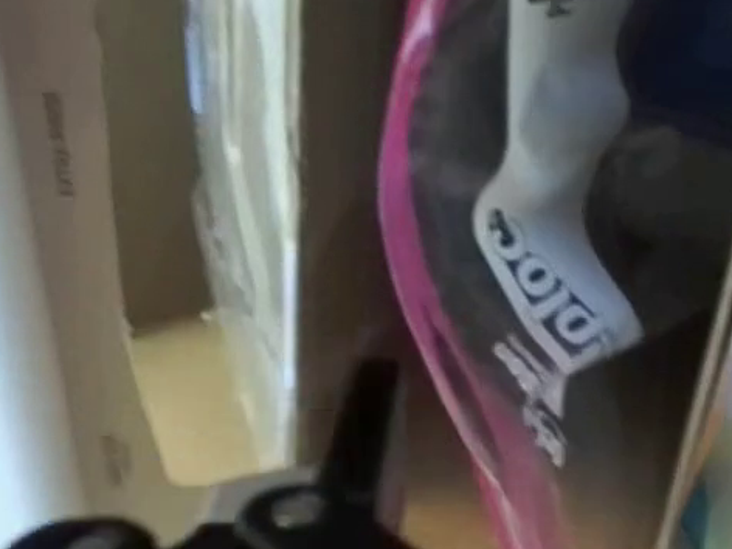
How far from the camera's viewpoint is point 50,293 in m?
0.401

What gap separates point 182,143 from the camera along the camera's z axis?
32.9 cm

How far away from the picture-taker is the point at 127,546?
11.1cm

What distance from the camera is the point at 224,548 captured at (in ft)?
0.391

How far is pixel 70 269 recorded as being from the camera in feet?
1.322

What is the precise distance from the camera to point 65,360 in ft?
1.356

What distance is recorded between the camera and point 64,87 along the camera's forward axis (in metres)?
0.380

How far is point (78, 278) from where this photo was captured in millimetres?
405
